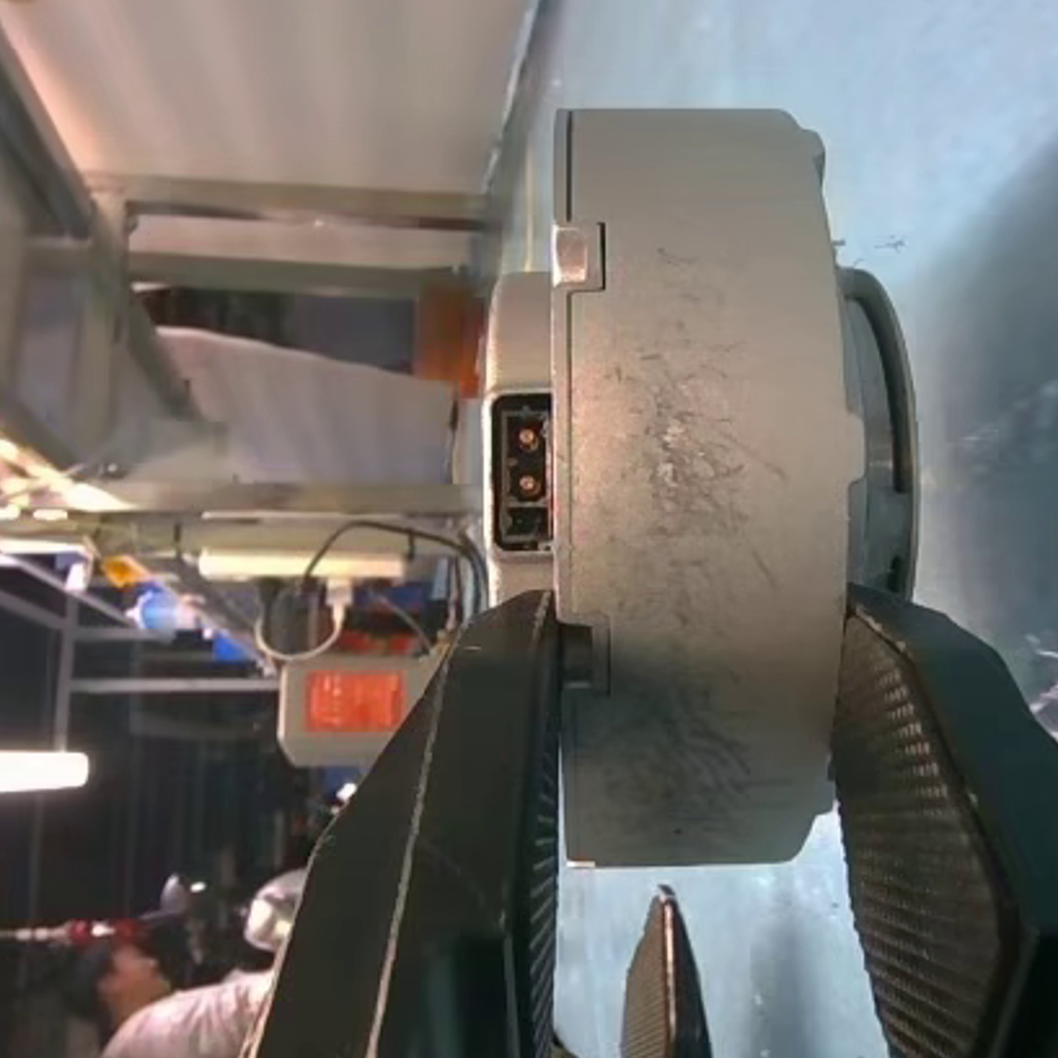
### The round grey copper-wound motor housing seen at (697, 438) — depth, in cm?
9.1

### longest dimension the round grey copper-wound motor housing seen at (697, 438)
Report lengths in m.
0.078

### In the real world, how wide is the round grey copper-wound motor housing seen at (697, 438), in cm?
4.5

